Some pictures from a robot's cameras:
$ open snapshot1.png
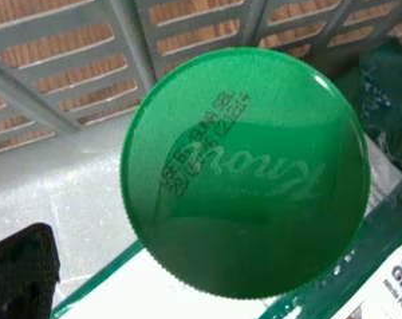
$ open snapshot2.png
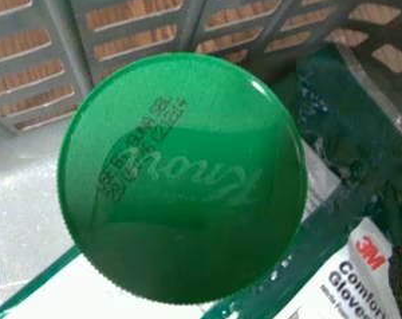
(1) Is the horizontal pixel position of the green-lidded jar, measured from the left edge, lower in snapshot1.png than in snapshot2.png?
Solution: no
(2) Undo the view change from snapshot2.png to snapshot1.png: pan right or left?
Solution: right
